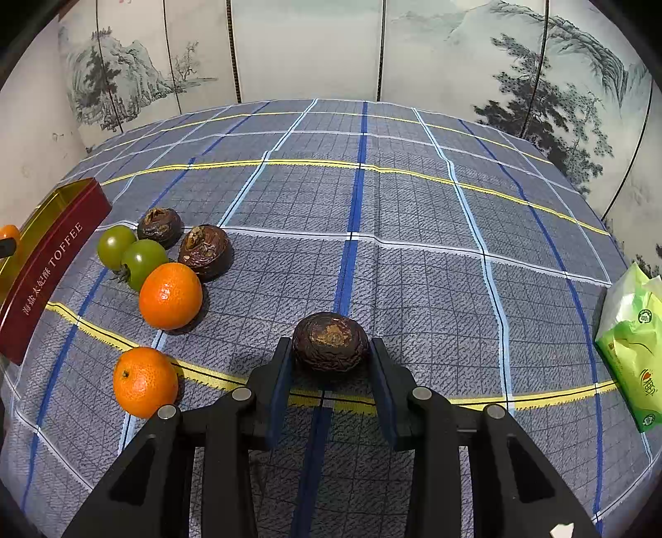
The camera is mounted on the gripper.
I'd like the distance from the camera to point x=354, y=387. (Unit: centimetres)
Approximately 11.5 centimetres.
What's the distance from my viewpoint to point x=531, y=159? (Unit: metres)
Approximately 0.331 metres.
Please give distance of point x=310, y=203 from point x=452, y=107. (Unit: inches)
Approximately 29.5 inches.
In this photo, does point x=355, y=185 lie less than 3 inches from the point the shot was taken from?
No.
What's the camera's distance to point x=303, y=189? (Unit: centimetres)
Approximately 21.6 centimetres.
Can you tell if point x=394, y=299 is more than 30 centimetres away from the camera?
No.
